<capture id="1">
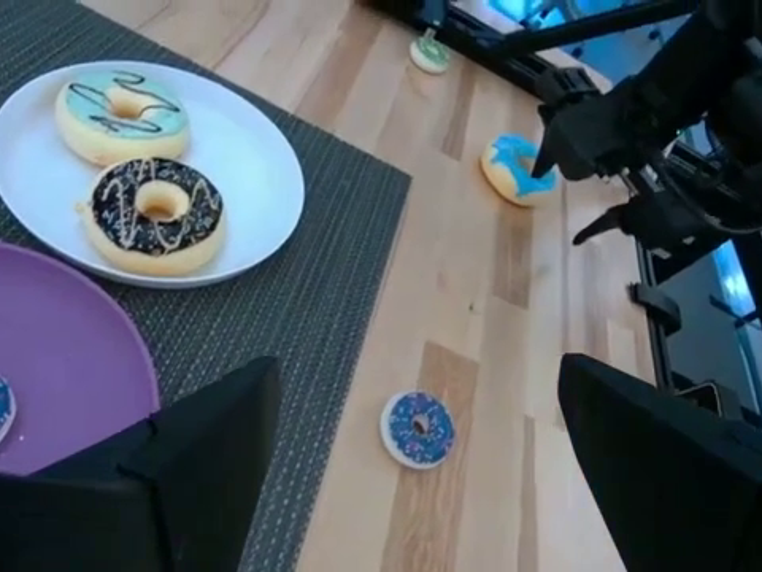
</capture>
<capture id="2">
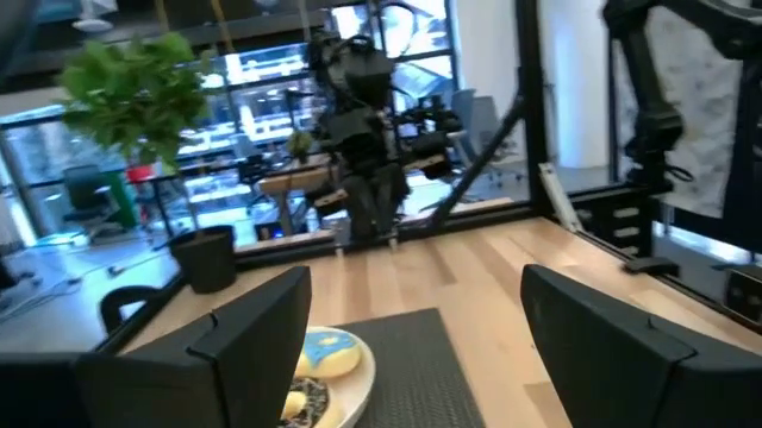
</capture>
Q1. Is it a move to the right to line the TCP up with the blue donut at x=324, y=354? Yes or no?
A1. No

